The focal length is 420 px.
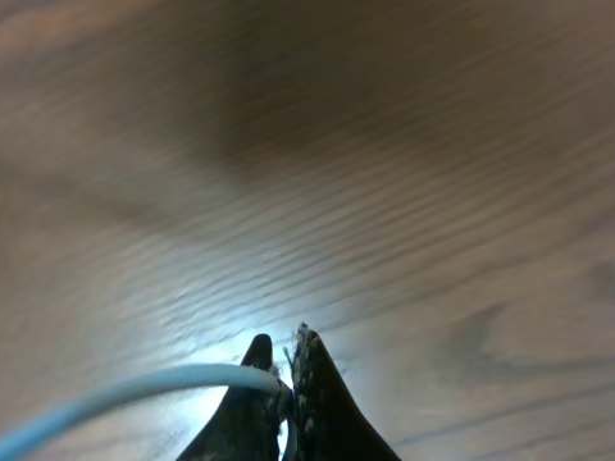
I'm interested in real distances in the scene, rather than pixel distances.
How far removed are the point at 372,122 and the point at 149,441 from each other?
182mm

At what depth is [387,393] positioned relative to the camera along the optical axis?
203 mm

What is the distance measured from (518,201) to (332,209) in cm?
8.6

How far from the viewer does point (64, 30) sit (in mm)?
167

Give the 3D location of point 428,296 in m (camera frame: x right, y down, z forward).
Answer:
(0.056, 0.031, 0.199)

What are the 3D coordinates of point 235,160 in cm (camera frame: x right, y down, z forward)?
(-3.2, -3.1, 18.1)

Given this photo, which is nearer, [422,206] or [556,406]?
[422,206]

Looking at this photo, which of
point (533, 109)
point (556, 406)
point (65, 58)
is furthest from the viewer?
point (556, 406)

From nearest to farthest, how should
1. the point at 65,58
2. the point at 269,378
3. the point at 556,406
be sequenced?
the point at 269,378, the point at 65,58, the point at 556,406

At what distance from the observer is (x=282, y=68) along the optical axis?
0.179m

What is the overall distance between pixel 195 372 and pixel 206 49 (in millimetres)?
145

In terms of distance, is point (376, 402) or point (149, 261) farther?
point (376, 402)

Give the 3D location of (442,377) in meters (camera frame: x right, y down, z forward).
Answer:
(0.065, 0.071, 0.205)

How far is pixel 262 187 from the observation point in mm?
184

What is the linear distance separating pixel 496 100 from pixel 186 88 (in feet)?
0.450

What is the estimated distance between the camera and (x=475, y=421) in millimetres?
210

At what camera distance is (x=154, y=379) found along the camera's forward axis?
0.190 meters

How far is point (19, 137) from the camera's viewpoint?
0.170 metres

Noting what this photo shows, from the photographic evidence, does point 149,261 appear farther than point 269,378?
Yes

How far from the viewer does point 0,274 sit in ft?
0.579

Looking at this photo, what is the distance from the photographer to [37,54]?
16.7 cm

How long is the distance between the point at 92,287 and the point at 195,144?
0.080 meters

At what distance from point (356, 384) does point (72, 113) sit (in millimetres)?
179
